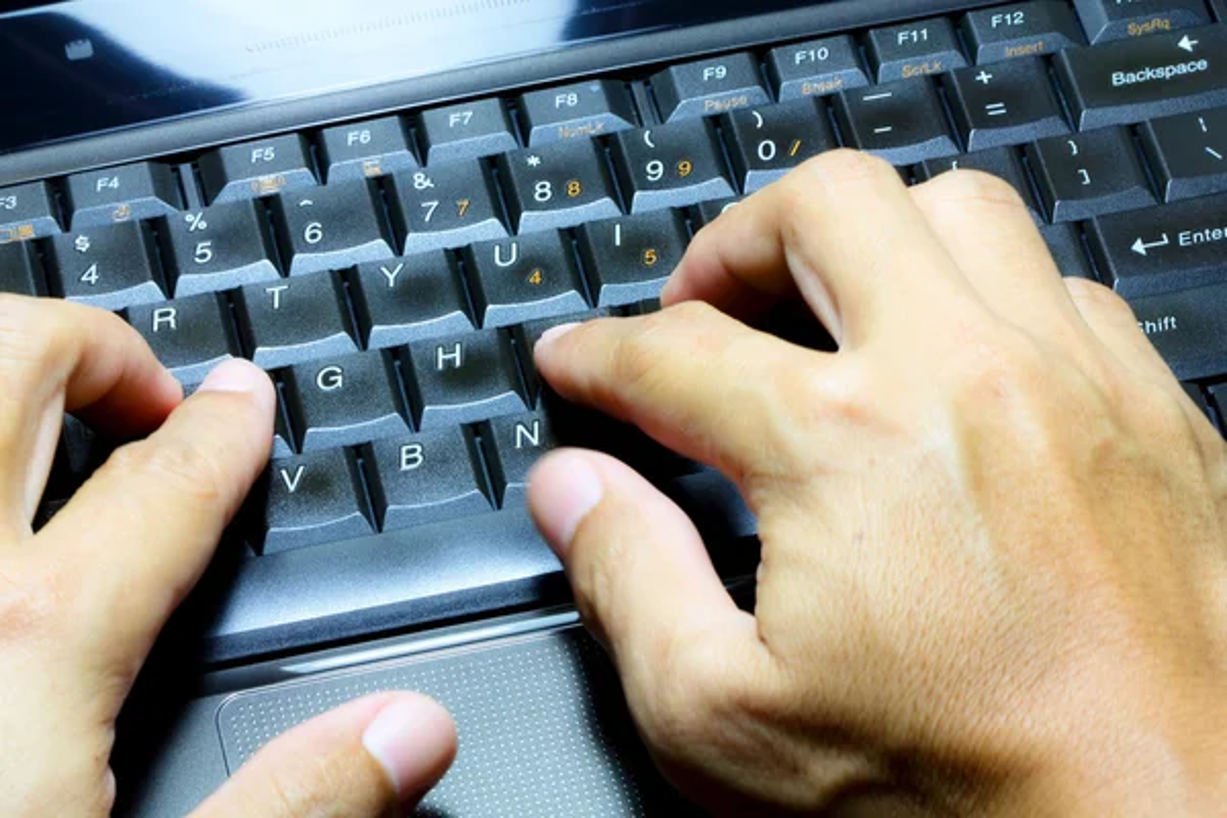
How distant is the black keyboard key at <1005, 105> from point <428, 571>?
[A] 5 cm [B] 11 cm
[B] 11 cm
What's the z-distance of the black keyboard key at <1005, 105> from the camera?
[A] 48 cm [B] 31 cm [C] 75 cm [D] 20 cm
[B] 31 cm
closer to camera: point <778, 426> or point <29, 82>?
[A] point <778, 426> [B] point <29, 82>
[A] point <778, 426>
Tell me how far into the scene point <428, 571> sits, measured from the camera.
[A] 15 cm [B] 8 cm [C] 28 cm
[C] 28 cm
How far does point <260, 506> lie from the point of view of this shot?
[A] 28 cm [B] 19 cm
[A] 28 cm
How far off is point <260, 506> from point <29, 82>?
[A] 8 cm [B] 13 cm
[A] 8 cm
